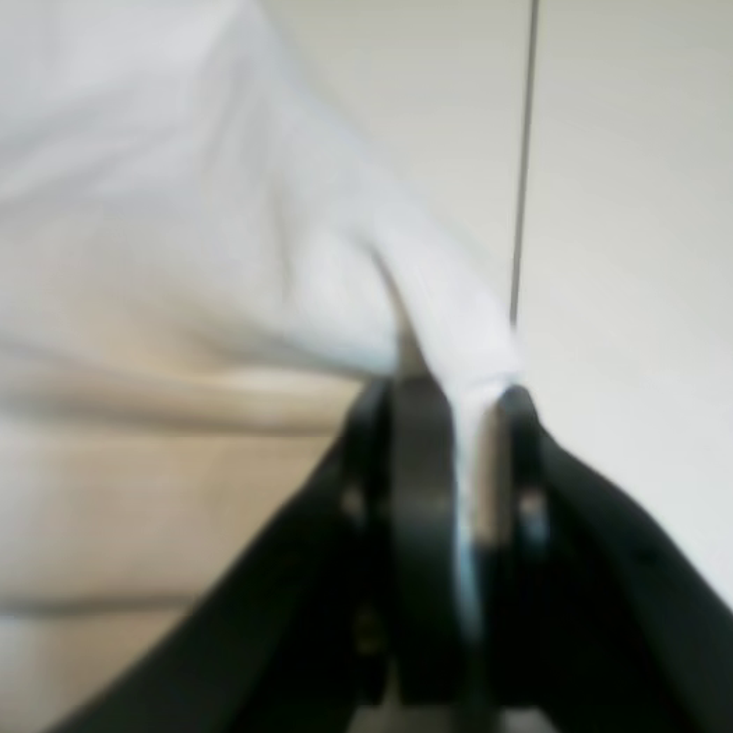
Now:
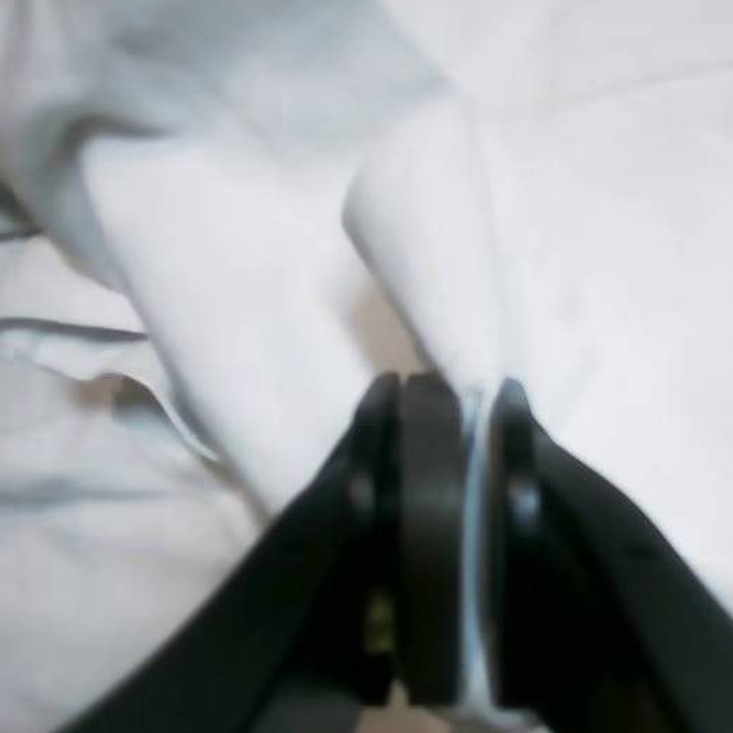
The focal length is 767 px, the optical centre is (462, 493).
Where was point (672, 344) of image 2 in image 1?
out of view
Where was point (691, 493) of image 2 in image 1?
out of view
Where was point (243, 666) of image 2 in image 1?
on the gripper
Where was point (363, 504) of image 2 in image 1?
on the gripper
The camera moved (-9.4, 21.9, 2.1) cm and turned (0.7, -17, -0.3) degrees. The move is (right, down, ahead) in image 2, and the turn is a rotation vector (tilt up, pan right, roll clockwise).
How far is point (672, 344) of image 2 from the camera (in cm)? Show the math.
In image 1: out of view, so can't triangulate
Depth by eye: about 15.6 cm
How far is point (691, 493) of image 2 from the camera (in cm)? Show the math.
In image 1: out of view, so can't triangulate
Depth by eye: about 15.1 cm
